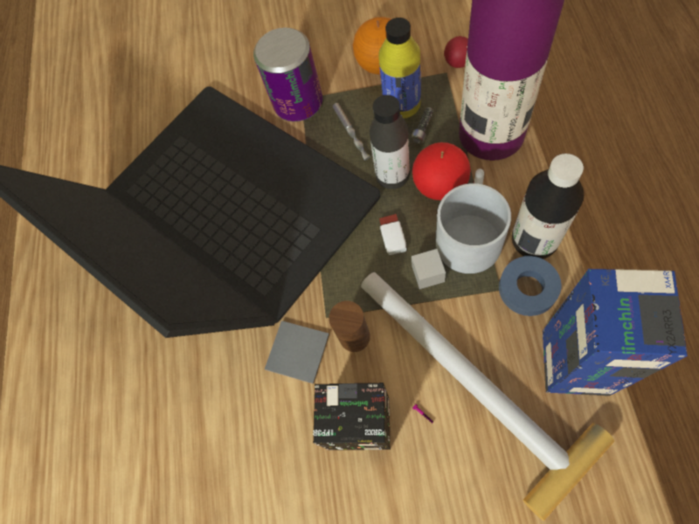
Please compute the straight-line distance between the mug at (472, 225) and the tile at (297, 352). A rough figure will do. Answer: 27 cm
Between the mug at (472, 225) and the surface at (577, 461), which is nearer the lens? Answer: the surface at (577, 461)
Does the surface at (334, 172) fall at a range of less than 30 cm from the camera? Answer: no
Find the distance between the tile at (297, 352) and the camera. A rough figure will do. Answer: 67 cm
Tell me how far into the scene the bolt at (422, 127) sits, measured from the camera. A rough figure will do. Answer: 76 cm
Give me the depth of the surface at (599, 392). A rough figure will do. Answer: 60 cm
